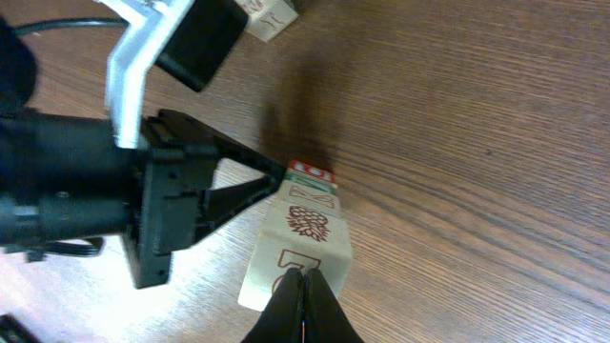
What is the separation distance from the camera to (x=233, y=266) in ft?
0.819

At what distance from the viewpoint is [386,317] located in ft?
0.663

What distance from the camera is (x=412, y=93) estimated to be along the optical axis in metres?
0.187

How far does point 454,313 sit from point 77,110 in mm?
382

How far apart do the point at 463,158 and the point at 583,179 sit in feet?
0.184

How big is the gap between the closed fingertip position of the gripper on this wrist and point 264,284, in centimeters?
1.4

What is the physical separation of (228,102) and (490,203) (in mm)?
192

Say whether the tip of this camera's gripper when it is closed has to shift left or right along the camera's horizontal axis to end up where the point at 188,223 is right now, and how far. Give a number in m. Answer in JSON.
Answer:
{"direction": "left", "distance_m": 0.052}

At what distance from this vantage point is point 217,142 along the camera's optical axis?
0.538 feet

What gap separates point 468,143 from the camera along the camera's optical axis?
176mm

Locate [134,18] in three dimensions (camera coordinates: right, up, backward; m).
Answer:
(-0.067, 0.061, -0.123)

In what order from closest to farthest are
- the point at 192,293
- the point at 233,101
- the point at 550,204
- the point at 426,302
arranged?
the point at 550,204 < the point at 426,302 < the point at 233,101 < the point at 192,293

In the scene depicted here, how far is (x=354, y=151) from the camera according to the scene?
0.669 feet

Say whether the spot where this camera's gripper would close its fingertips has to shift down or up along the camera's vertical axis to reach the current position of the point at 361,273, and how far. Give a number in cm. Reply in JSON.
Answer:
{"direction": "down", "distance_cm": 3.5}

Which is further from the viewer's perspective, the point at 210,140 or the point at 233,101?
the point at 233,101

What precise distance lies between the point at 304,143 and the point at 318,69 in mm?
51

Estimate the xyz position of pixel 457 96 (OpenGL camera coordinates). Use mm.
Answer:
(89, 42, -177)

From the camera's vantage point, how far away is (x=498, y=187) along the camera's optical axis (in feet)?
0.563

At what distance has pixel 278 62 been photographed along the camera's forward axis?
0.222 meters

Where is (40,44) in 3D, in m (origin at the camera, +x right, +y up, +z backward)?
(-0.289, 0.139, -0.338)

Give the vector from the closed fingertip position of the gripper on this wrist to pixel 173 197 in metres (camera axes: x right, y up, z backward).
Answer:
(-0.055, 0.023, -0.038)

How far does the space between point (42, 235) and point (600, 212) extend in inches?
10.15

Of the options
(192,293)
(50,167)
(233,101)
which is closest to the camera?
(50,167)

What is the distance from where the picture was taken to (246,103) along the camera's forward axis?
23.5 cm

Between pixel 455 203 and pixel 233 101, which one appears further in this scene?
pixel 233 101
